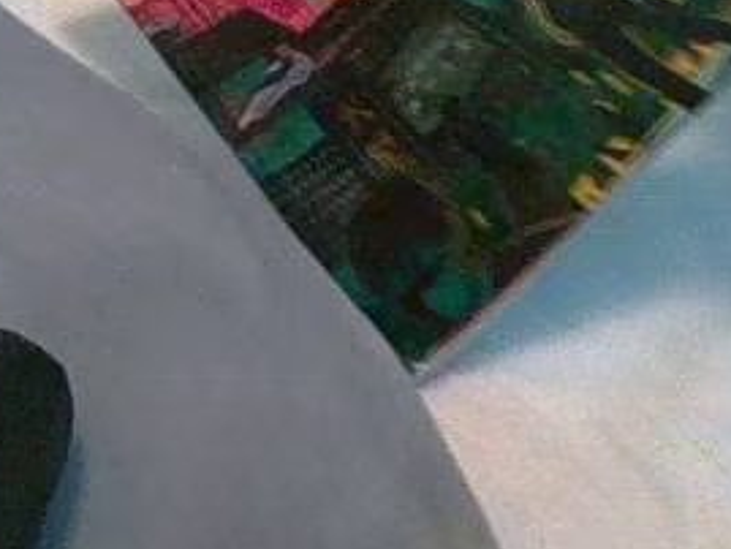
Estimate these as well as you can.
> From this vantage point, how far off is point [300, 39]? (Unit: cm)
29.6
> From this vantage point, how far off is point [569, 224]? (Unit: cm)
25.7
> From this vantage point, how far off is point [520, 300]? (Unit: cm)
30.3
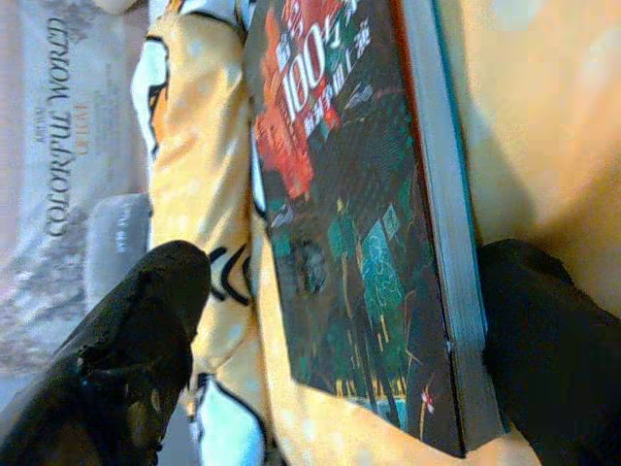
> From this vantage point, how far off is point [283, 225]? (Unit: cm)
19.5
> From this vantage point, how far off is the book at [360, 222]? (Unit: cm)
11.9
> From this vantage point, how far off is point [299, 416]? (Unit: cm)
22.7
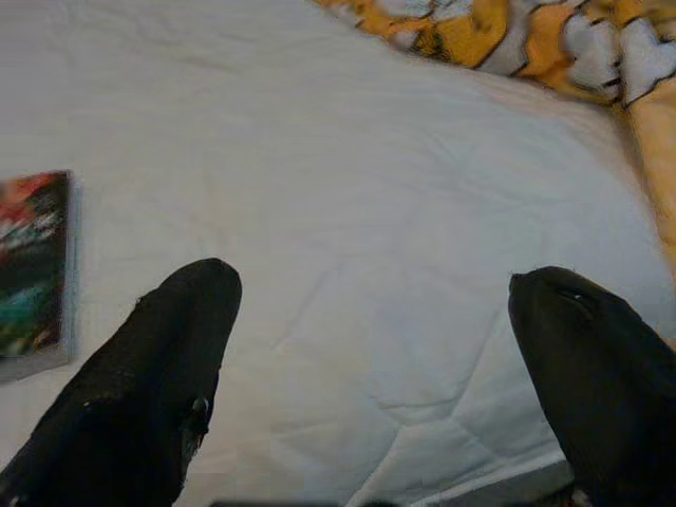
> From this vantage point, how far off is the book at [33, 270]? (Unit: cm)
29.9
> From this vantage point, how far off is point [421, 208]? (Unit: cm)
37.6
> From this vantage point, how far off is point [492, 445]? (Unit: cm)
30.8
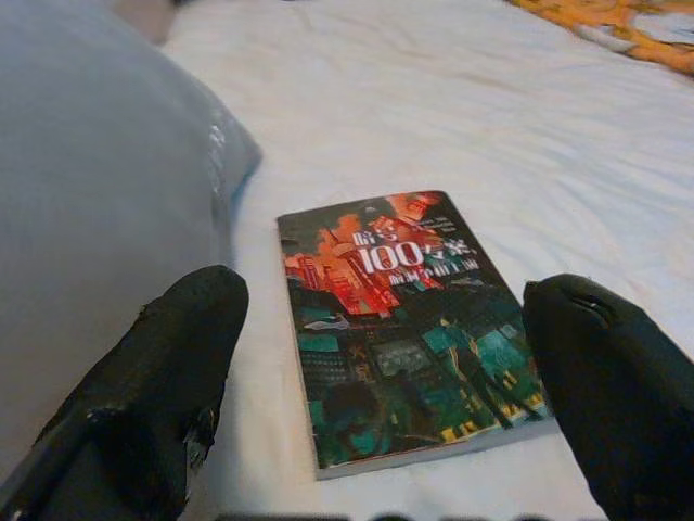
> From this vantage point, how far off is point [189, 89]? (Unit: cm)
29.6
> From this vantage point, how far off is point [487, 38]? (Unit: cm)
73.3
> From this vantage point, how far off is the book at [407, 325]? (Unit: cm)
27.3
